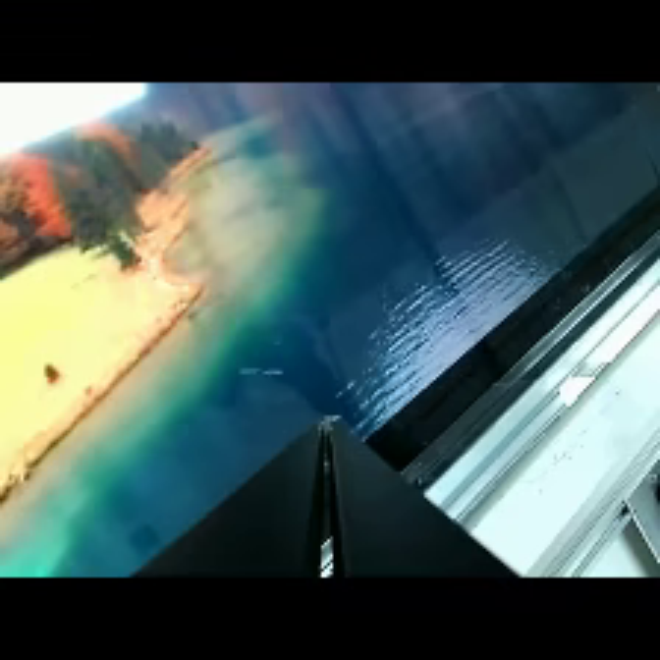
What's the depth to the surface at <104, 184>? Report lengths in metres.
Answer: 0.430 m
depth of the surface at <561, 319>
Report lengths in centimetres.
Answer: 62.0 cm
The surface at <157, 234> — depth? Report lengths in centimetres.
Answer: 44.1 cm
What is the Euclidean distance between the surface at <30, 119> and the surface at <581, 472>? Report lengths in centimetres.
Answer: 50.1 cm
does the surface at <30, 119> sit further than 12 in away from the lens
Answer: yes
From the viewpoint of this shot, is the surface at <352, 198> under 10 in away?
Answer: no
